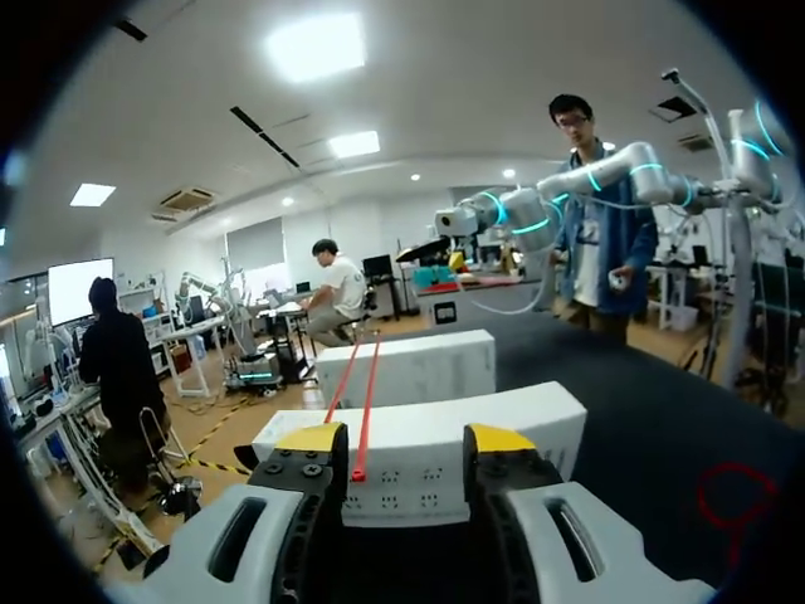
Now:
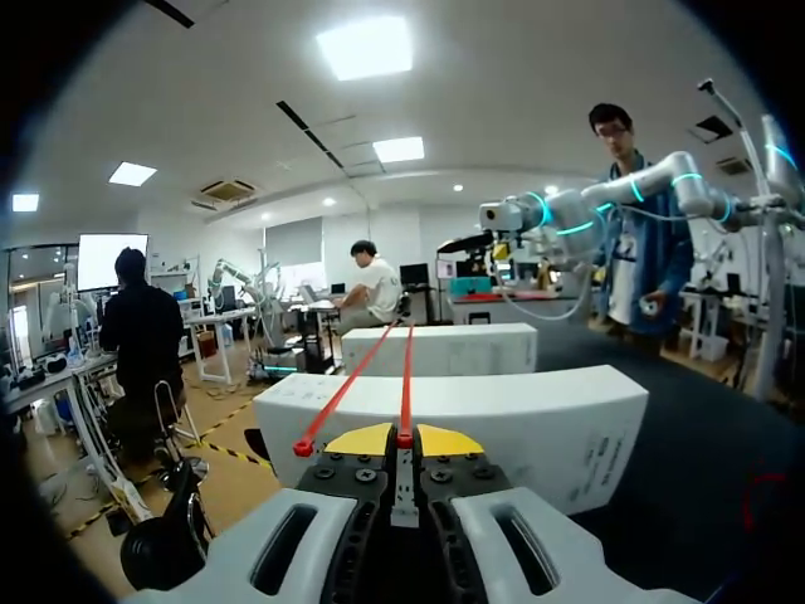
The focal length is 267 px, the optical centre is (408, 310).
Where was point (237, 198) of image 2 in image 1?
[196, 206]
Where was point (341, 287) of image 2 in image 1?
[306, 286]
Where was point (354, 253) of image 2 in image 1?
[315, 253]
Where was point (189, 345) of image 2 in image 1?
[163, 361]
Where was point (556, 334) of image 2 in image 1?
[519, 325]
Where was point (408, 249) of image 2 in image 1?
[369, 241]
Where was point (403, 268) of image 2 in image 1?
[366, 261]
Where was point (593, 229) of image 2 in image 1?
[549, 226]
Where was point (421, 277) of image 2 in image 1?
[385, 269]
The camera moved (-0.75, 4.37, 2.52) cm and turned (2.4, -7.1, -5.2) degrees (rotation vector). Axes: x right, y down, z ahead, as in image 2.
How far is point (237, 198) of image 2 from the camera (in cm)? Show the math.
Same point in image 1: (196, 206)
Lens distortion: too large to triangulate
Depth ~ 345.5 cm
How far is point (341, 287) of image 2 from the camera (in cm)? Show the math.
Same point in image 1: (306, 286)
Lens distortion: small
With the camera's turn undone = (306, 286) rotated by (-2.4, 7.1, 5.2) degrees = (345, 291)
Shift in x = 345 - 341 = 4 px, too small to triangulate
Depth ~ 534.6 cm
